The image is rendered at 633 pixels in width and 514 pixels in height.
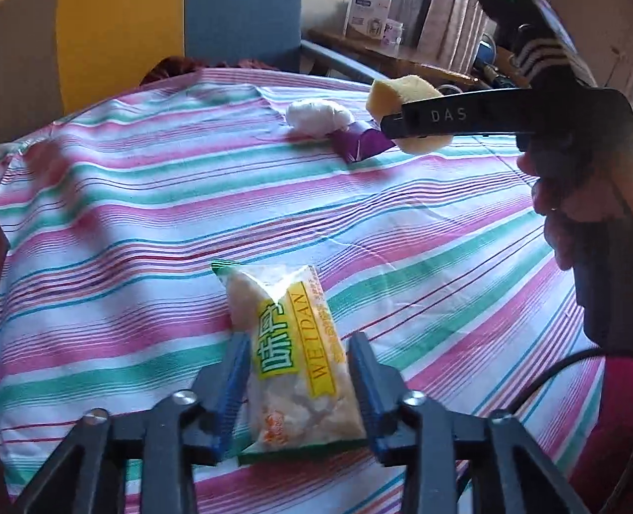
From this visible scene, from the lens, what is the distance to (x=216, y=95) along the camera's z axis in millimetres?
347

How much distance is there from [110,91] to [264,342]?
880 mm

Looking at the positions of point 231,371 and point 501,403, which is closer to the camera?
point 231,371

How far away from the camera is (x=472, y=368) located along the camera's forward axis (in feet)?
0.516

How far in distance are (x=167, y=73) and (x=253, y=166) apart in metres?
0.438

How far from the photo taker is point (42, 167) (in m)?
0.204

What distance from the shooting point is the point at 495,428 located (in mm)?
64

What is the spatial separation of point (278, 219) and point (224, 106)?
0.727ft

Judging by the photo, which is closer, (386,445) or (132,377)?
(386,445)

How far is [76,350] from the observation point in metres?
0.116

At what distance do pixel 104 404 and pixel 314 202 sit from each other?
19.8 centimetres

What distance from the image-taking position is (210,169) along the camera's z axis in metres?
0.244

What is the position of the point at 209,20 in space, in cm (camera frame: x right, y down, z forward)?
(-28.9, -67.0, 62.6)

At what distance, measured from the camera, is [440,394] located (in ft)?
0.471

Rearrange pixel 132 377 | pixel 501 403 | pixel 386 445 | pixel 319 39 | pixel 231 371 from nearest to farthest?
pixel 386 445, pixel 231 371, pixel 132 377, pixel 501 403, pixel 319 39

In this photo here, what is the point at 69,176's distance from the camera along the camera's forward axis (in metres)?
0.189

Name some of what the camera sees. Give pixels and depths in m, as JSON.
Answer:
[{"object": "snack packet", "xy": [293, 349], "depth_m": 0.119}, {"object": "purple wrapper", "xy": [362, 142], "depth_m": 0.283}, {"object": "striped tablecloth", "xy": [156, 210], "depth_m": 0.198}, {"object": "white wad", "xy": [317, 114], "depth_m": 0.301}]

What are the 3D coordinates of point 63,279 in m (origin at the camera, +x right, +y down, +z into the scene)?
(-0.155, 0.014, 0.140)
